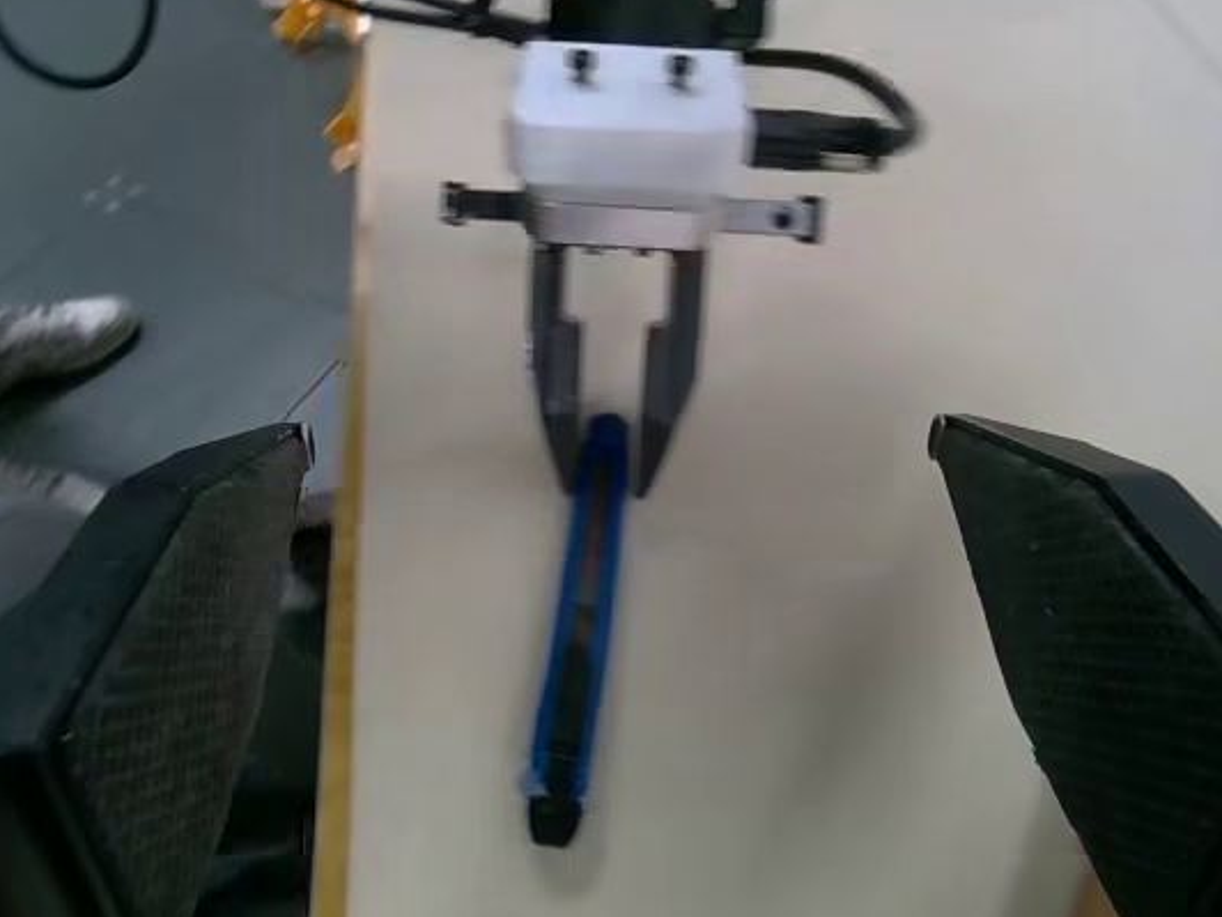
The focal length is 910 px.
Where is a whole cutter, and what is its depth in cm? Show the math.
Position in the image: (577, 630)
Endpoints: (545, 845), (616, 417)
Span in the image = √((616 - 545)² + (845 - 417)²) = 434 px
Physical span ≈ 11.6 cm
Depth = focal length × physical span / span in the image = 910 × 11.6 / 434 = 24.3 cm
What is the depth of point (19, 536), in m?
0.38
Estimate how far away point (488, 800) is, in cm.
21.1
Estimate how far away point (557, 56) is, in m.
0.20
